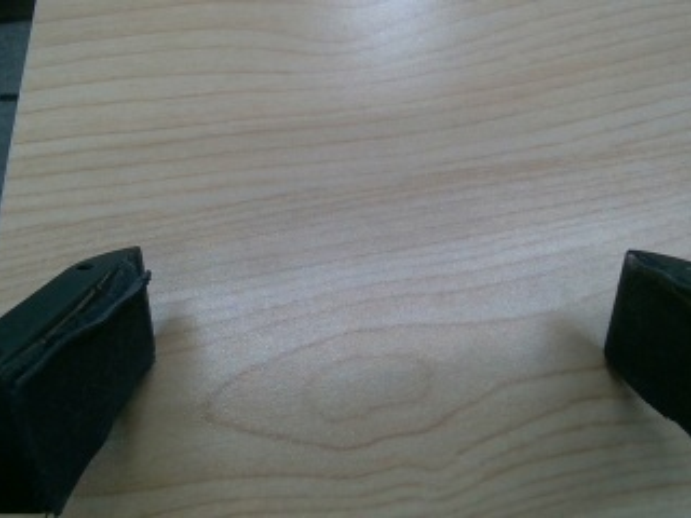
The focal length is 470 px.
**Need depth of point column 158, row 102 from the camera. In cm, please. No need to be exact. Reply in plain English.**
Its depth is about 15 centimeters.

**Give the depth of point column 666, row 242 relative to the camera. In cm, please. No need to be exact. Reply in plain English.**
Estimated at 13 centimeters.

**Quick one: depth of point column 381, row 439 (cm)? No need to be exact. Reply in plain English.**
It's 11 centimeters away.

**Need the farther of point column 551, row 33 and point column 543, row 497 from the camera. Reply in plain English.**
Point column 551, row 33, I'd say.

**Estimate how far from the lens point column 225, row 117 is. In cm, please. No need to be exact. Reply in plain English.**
14 centimeters, roughly.

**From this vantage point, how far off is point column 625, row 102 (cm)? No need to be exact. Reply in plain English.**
Approximately 15 centimeters.

